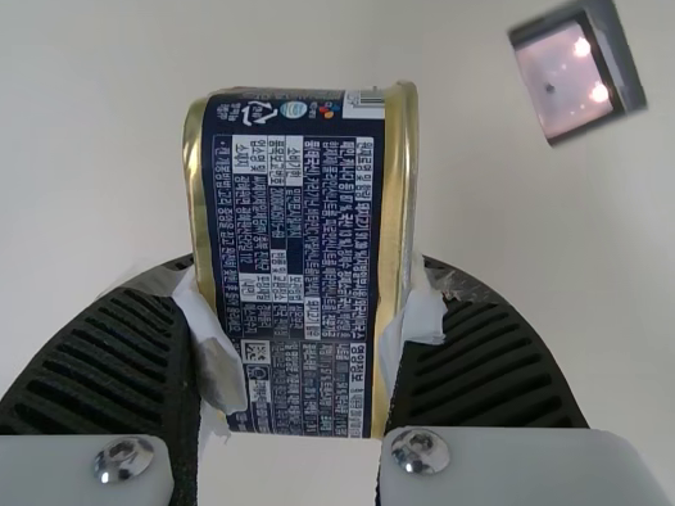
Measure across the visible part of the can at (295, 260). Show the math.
Physical span ≈ 4.3 cm
Edge pixels: (195, 260), (410, 260)
Span in the image = 410 − 195 = 215 px
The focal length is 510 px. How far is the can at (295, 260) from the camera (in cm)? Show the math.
Depth = focal length × physical span / span in the image = 510 × 4.3 / 215 = 10.2 cm
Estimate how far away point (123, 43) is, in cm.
24.6
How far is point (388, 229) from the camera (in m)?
0.10
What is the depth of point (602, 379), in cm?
27.1
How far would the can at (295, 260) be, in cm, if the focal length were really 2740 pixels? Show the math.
Depth = focal length × physical span / span in the image = 2740 × 4.3 / 215 = 54.8 cm
